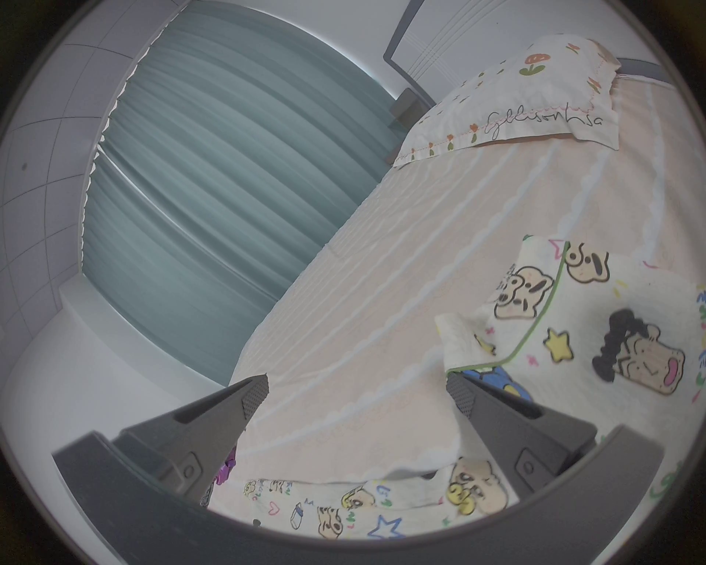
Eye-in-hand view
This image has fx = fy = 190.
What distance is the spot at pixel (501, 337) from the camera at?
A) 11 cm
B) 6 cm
A) 11 cm
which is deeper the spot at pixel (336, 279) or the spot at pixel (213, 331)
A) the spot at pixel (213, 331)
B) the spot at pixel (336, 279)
A) the spot at pixel (213, 331)
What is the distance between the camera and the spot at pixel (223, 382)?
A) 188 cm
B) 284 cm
A) 188 cm
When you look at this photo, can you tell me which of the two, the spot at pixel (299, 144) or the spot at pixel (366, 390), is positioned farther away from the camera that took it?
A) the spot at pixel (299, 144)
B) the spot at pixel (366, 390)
A) the spot at pixel (299, 144)
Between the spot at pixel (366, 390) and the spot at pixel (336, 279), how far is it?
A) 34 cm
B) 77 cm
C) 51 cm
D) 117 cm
A) 34 cm
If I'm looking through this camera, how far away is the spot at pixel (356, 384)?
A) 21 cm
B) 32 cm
A) 21 cm
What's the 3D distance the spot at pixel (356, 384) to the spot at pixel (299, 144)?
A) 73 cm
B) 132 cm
B) 132 cm
